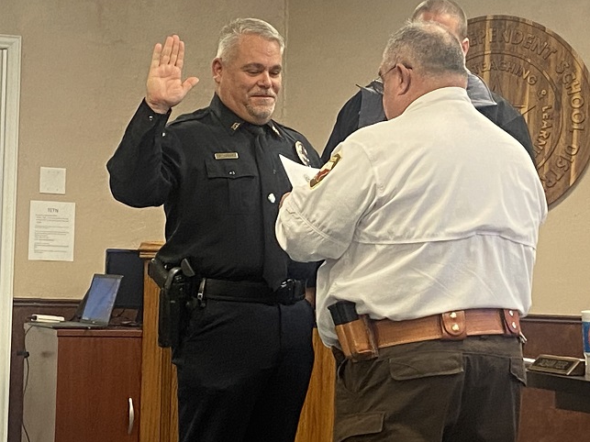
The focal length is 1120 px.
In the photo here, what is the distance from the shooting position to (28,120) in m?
5.31

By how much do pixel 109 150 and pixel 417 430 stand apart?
342 cm

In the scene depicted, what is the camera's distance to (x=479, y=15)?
208 inches

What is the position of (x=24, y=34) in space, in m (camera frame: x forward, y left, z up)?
(5.33, 1.27, 0.88)

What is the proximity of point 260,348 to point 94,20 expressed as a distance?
3.00m

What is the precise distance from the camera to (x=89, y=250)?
5.32 m

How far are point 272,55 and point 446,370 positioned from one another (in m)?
1.12

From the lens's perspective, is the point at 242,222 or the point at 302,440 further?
the point at 302,440

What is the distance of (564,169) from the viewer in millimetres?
5174

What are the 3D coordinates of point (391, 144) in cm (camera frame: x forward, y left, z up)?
(231, -20, 16)

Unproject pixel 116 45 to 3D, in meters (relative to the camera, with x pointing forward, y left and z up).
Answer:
(5.43, 0.86, 0.84)

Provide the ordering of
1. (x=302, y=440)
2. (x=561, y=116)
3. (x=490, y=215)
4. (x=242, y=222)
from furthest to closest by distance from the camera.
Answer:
(x=561, y=116) > (x=302, y=440) > (x=242, y=222) > (x=490, y=215)

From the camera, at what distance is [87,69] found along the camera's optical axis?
5390 millimetres

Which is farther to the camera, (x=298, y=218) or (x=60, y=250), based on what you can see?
(x=60, y=250)

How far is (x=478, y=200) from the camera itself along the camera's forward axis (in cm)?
231

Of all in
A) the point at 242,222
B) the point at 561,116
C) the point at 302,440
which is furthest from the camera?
the point at 561,116

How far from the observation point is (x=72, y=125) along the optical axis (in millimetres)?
5352

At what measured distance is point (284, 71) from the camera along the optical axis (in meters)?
5.57

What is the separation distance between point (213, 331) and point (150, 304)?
1417 mm

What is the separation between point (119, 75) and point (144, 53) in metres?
0.16

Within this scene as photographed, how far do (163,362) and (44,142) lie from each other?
1.68 m

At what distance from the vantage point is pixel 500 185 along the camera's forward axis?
236 centimetres

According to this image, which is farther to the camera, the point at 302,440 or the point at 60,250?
the point at 60,250
